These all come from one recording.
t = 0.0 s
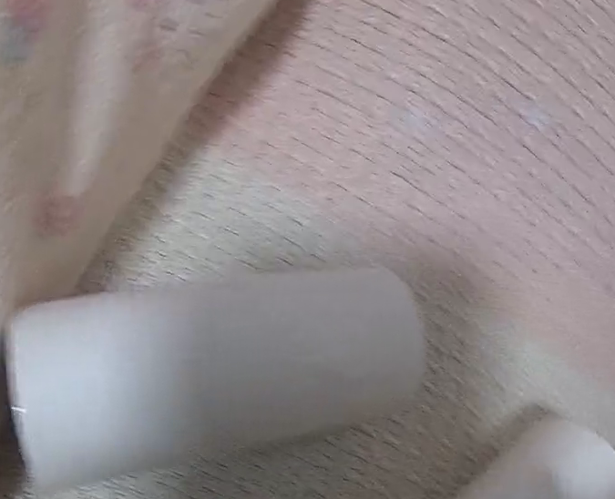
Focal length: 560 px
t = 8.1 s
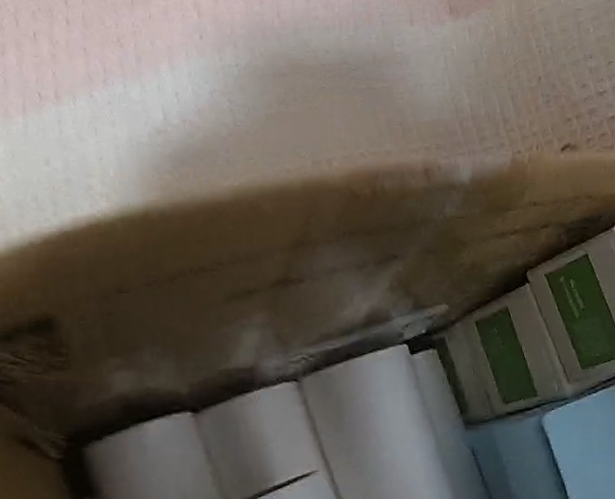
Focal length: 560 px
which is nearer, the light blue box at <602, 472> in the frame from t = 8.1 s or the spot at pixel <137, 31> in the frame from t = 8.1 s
light blue box at <602, 472> in the frame from t = 8.1 s

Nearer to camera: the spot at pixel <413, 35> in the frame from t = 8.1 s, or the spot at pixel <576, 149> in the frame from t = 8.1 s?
spot at pixel <576, 149> in the frame from t = 8.1 s

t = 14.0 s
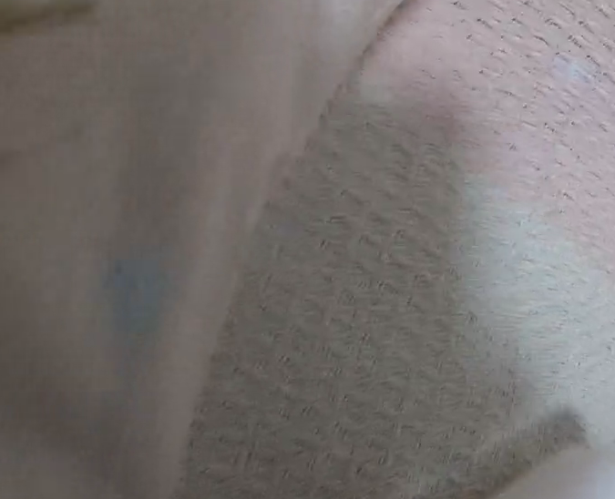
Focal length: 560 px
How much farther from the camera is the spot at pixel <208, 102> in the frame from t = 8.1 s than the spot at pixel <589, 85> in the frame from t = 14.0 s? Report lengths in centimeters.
13.5

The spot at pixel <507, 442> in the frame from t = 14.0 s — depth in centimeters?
16.0

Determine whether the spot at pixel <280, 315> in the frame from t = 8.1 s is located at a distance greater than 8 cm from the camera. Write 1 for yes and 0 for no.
1

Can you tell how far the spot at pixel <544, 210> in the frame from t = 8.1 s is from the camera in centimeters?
15.0

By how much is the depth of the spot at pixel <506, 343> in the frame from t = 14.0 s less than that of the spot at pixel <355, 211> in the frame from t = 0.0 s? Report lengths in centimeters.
3.7

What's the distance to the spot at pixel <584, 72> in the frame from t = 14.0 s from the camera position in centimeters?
18.6

